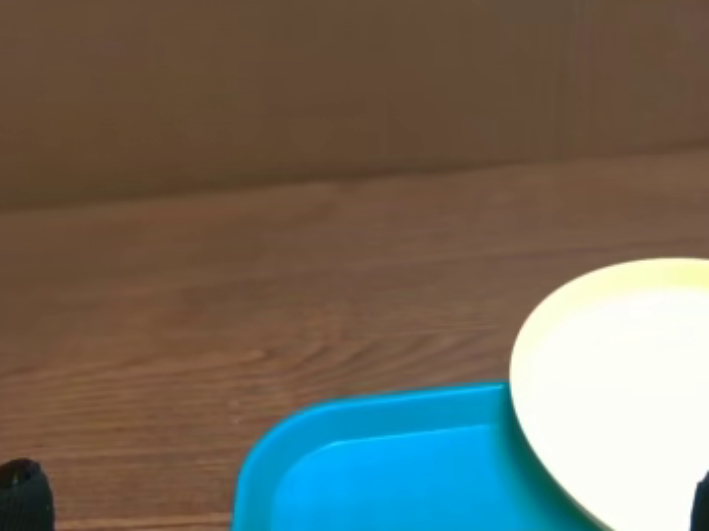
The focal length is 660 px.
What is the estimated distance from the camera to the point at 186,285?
0.484m

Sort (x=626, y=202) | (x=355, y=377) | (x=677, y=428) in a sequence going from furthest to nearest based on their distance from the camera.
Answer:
(x=626, y=202), (x=355, y=377), (x=677, y=428)

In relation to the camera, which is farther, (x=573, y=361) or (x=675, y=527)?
(x=573, y=361)

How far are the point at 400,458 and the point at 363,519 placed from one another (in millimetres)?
37

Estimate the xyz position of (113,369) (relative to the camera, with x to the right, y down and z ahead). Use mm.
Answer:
(-148, 64, 409)

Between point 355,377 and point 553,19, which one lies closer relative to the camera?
point 355,377

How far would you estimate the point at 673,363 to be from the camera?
327 mm

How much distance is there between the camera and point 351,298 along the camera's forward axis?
0.443m

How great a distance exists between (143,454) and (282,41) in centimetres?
35.5

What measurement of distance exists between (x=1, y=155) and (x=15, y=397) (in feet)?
1.067

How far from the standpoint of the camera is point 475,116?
0.579 m

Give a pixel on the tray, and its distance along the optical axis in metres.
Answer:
(369, 485), 0.304 metres

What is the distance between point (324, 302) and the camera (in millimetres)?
445

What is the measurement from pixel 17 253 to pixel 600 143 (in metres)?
0.518

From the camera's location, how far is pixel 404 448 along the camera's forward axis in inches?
12.56

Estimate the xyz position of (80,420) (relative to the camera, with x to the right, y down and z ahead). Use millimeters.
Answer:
(-152, 86, 371)

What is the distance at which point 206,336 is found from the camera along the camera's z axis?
16.79 inches

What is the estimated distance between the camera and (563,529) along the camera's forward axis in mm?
271
